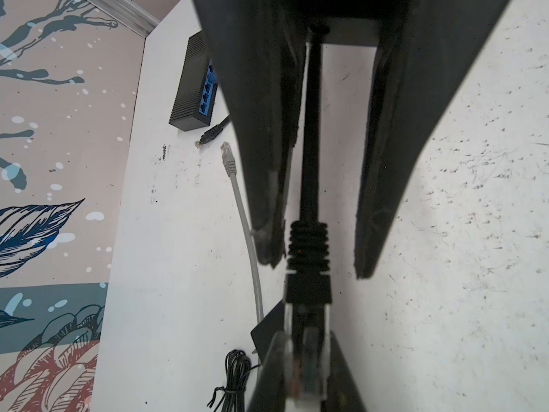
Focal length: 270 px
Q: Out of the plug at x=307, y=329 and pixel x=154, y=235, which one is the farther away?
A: Pixel x=154, y=235.
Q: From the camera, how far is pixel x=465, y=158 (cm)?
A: 17.4 cm.
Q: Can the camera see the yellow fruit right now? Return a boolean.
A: False
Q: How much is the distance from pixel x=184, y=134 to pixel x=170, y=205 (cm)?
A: 10.7 cm.
